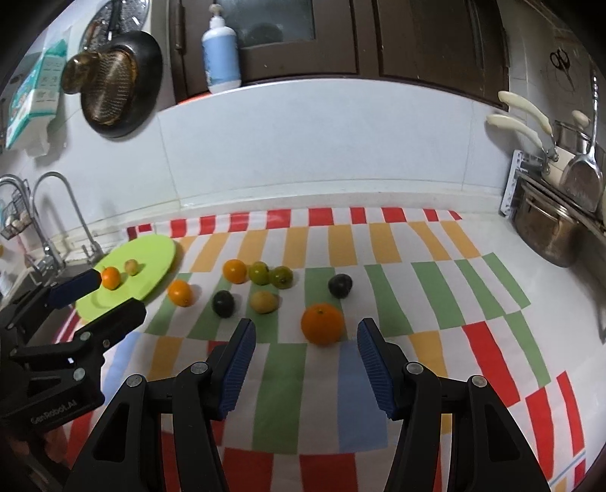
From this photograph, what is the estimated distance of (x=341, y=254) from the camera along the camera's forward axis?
33.4 centimetres

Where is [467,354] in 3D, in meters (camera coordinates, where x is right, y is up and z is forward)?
(0.166, -0.097, 0.185)

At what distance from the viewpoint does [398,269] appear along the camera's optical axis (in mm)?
299

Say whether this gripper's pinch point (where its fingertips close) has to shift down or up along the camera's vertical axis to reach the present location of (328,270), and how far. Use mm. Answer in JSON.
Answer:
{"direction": "up", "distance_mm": 23}

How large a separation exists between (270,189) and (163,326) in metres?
0.293

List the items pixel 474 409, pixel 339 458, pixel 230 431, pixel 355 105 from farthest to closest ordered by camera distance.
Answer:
pixel 355 105 > pixel 230 431 > pixel 339 458 > pixel 474 409

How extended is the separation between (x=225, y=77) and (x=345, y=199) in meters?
0.311

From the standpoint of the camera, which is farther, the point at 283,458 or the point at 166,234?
the point at 166,234

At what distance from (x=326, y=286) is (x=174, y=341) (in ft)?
0.644

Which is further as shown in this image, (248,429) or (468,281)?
(468,281)

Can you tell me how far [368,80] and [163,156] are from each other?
1.297 feet

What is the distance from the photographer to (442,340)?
205mm

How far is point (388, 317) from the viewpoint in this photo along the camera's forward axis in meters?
0.238

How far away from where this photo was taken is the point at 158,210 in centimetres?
42.2

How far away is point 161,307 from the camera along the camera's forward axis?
26.8 cm

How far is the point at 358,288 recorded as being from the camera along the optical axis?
10.90 inches

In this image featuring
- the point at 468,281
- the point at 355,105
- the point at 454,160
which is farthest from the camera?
the point at 454,160

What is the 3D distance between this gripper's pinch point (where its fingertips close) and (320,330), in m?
0.082

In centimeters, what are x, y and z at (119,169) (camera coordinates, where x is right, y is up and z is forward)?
(-40.2, 19.6, 35.4)

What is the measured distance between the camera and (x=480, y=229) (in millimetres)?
357

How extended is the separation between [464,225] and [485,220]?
0.084 m

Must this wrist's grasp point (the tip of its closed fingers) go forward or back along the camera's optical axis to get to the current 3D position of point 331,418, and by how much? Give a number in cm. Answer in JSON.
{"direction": "forward", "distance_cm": 3.1}

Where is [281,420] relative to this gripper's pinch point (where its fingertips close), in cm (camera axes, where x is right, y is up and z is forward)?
(-2.1, -9.7, 3.1)

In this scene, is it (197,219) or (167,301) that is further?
(197,219)

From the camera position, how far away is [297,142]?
1.182ft

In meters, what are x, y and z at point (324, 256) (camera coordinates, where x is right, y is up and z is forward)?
(0.025, 0.005, 0.331)

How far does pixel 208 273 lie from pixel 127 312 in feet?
0.702
